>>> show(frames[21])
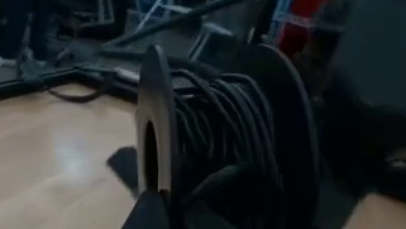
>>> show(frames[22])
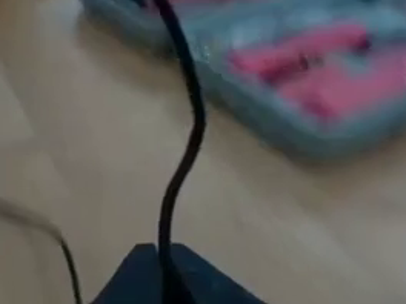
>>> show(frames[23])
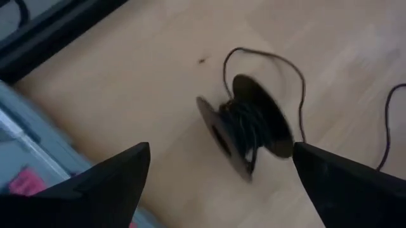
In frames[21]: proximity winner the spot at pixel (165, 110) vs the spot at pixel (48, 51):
The spot at pixel (165, 110).
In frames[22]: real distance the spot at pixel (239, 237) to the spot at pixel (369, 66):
13.3 centimeters.
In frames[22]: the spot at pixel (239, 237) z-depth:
20.9 centimeters.
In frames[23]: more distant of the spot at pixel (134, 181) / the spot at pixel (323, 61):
The spot at pixel (323, 61).
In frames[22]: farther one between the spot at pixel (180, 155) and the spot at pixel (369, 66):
The spot at pixel (369, 66).
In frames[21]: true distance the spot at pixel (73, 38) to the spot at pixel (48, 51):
28.3 centimeters.
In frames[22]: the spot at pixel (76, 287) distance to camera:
17.9 centimeters.
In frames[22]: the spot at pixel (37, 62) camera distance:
30.9 centimeters.
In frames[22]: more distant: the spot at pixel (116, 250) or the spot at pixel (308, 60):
The spot at pixel (308, 60).
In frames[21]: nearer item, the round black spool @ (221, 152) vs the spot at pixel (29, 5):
The round black spool @ (221, 152).
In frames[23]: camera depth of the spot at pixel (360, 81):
19.5 centimeters.
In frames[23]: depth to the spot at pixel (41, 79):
17.4 centimeters.
